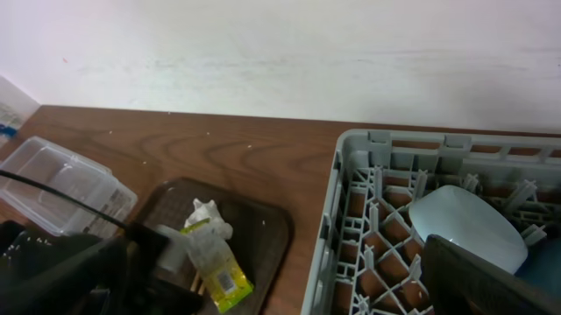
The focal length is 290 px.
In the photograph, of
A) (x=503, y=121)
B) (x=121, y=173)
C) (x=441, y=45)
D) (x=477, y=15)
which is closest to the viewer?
(x=477, y=15)

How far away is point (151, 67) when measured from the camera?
59.6cm

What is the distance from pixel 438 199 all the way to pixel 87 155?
0.778 metres

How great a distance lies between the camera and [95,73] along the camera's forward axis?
0.685 m

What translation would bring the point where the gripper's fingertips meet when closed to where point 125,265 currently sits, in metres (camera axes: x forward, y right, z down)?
(-0.001, -0.050, 0.002)

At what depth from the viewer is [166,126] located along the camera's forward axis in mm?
693

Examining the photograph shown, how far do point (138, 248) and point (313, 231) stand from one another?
247 millimetres

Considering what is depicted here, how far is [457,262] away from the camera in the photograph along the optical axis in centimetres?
7.6

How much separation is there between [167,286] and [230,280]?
4.41 inches

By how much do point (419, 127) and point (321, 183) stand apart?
0.197 meters

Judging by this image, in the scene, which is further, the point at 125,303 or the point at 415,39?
the point at 415,39

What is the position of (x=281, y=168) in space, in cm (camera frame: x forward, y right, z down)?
(52.7, 0.7, 2.3)

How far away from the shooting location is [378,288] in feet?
1.198

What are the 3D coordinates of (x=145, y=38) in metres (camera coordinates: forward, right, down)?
(0.529, -0.247, -0.219)

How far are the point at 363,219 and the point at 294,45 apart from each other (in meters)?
0.282

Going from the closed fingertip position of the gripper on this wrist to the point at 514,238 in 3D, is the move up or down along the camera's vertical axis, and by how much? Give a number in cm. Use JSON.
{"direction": "down", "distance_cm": 4.9}

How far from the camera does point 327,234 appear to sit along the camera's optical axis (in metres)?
0.349

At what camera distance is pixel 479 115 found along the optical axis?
0.434 m

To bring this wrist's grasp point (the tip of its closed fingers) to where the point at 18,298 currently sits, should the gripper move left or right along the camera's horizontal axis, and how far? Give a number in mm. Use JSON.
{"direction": "left", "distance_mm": 52}

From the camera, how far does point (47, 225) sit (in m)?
0.494

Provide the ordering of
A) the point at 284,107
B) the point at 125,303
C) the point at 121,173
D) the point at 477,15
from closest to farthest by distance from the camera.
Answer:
the point at 125,303
the point at 477,15
the point at 284,107
the point at 121,173

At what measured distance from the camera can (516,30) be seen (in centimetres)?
32.5

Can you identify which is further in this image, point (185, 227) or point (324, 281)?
point (185, 227)

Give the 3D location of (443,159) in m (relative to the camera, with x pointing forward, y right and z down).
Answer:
(0.388, 0.228, 0.005)

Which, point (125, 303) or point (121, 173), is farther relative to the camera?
point (121, 173)

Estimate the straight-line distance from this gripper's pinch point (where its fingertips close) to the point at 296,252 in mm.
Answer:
355

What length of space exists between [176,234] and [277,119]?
340 mm
